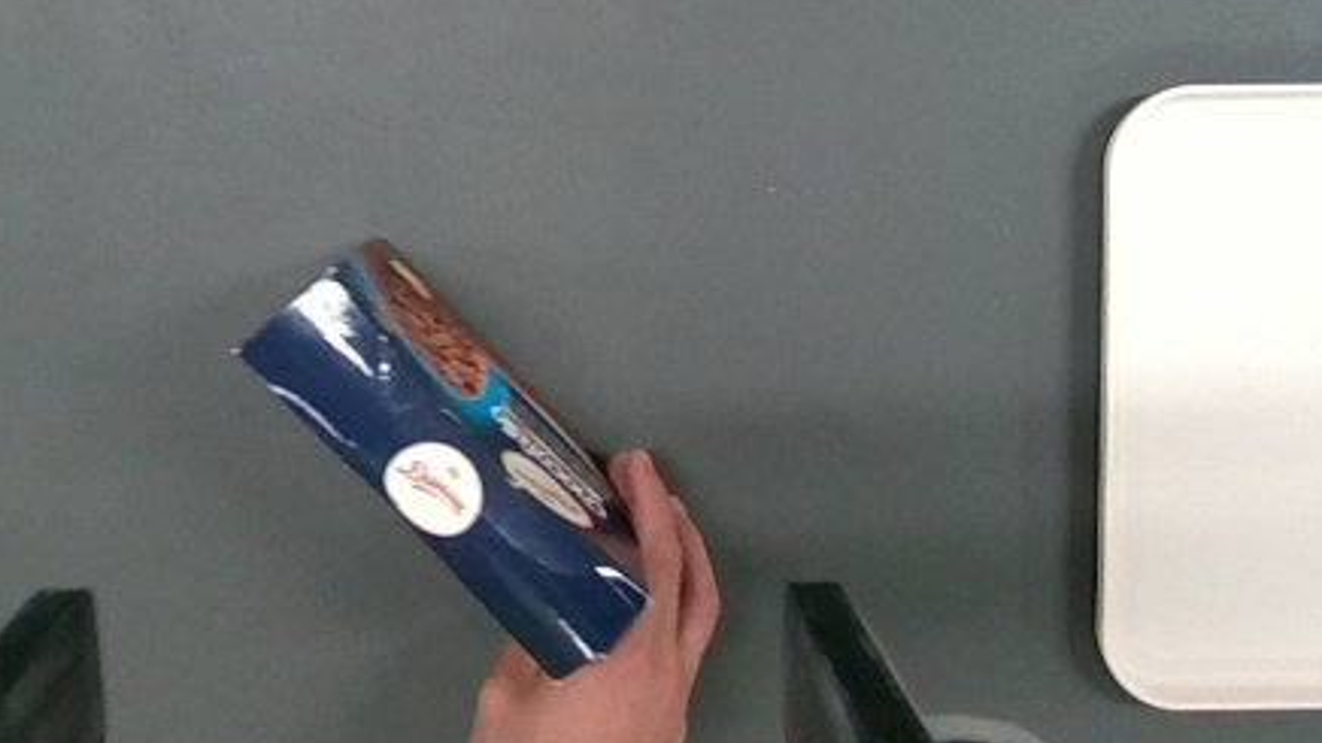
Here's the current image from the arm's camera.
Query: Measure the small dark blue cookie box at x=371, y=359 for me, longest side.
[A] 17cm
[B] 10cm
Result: [A] 17cm
